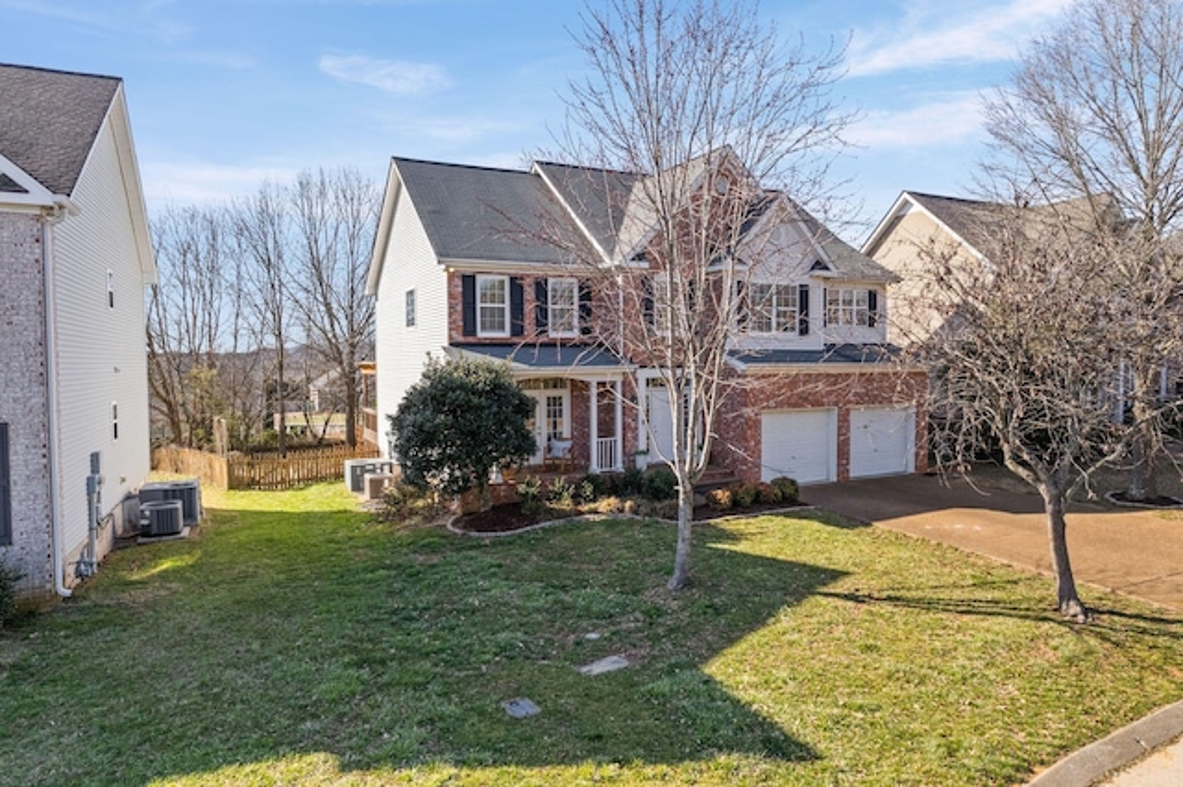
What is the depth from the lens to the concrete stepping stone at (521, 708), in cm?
626.2
